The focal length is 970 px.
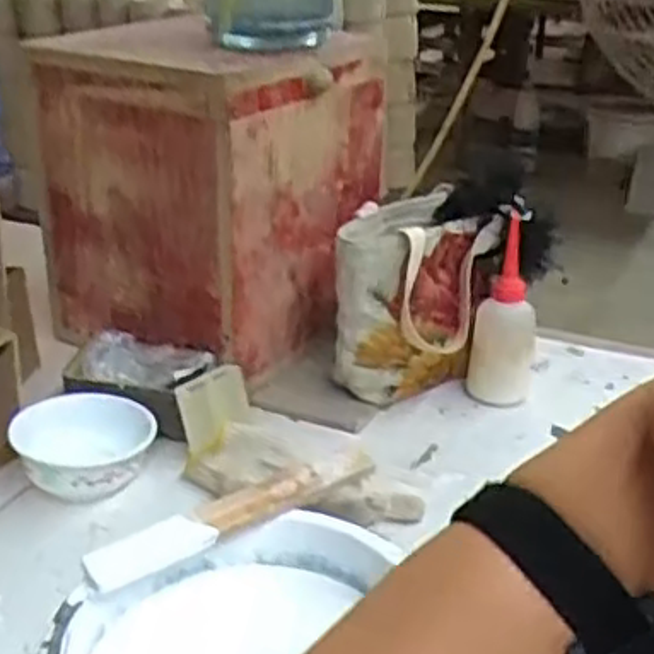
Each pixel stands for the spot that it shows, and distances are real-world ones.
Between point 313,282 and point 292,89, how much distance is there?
196 millimetres

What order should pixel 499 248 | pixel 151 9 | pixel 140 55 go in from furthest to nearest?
pixel 151 9
pixel 499 248
pixel 140 55

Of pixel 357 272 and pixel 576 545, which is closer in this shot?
pixel 576 545

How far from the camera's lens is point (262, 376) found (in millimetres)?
914

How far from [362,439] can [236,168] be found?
10.38 inches

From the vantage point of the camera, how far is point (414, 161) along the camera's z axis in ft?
9.54

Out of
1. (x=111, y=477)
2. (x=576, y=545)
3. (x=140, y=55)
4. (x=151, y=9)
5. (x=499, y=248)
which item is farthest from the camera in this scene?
(x=151, y=9)

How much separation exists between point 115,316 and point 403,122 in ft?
6.72

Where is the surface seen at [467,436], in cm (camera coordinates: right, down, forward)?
(12.6, 9.8, 87.0)

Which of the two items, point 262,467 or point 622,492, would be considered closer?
point 622,492

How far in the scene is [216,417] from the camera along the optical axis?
81.4 centimetres

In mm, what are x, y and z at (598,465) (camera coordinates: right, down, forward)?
(87, 44, 309)

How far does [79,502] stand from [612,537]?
547mm

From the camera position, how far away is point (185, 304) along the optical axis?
0.88 m

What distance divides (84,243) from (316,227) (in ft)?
0.74

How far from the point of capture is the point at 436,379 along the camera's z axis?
915 mm

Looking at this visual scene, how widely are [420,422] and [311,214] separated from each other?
0.23 meters

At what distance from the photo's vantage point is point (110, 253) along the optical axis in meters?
0.92

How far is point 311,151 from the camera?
89.6cm

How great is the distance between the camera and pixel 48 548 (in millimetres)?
717

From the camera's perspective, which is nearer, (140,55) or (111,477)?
(111,477)

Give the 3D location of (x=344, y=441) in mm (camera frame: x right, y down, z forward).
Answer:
(15, 104, 874)

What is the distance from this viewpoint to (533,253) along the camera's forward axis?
3.086 ft
